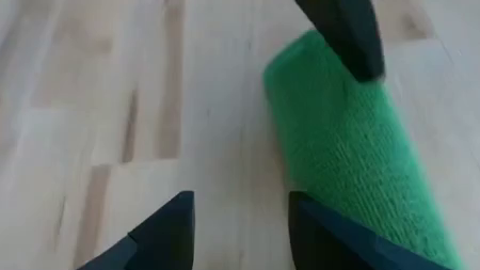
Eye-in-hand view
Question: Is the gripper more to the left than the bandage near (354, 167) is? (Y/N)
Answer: Y

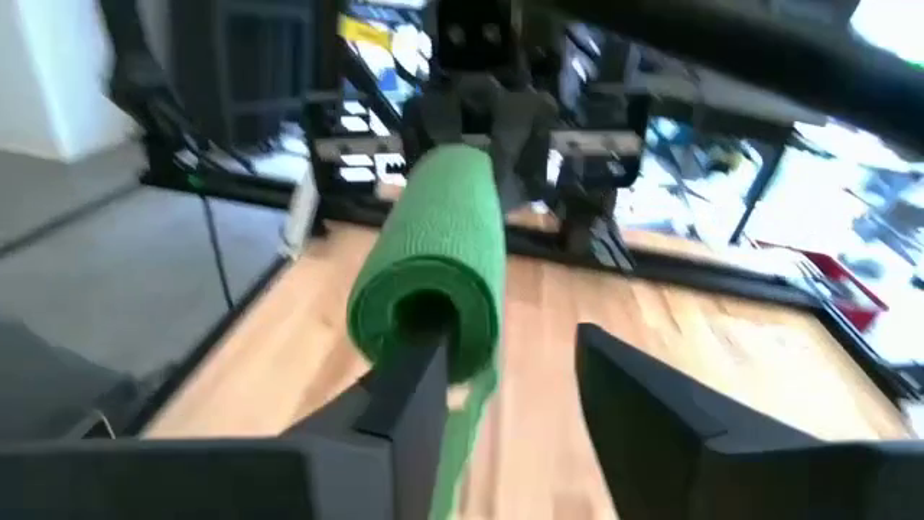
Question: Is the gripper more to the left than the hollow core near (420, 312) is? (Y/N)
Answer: N

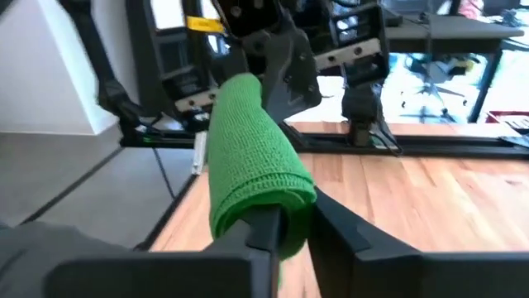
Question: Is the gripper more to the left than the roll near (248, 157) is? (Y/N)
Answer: N

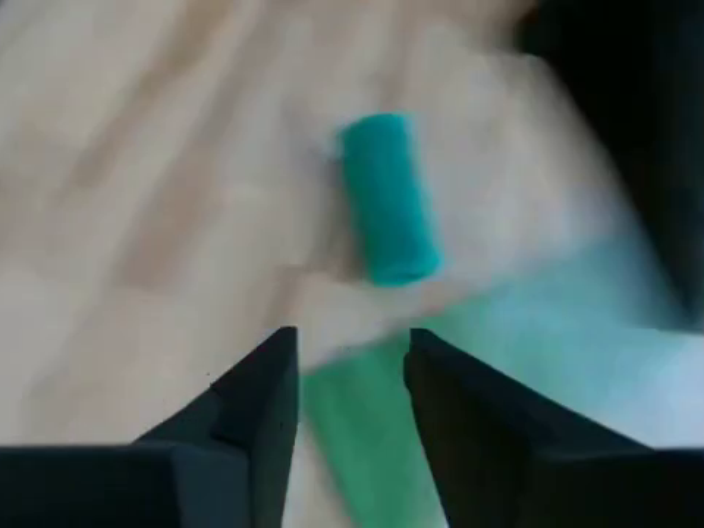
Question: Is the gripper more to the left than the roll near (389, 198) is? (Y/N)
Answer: Y

